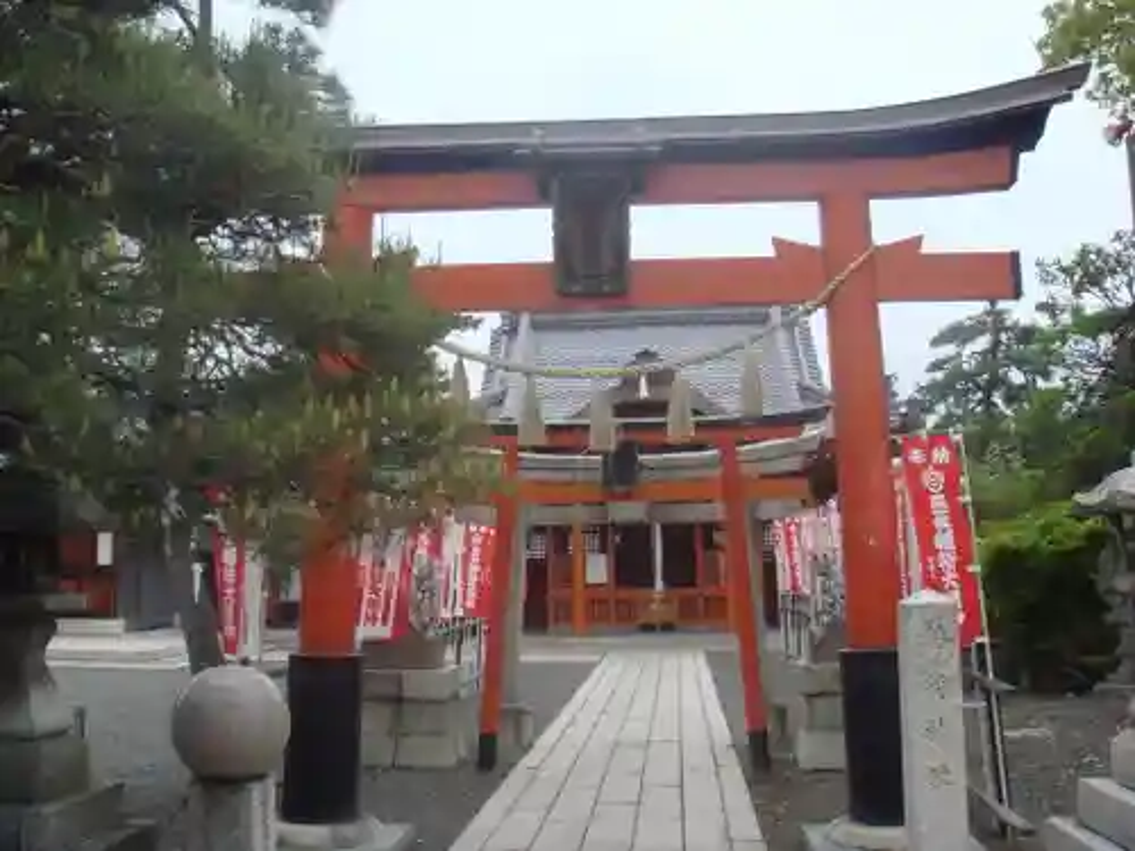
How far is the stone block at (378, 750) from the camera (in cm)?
964.1
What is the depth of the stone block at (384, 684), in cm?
983.6
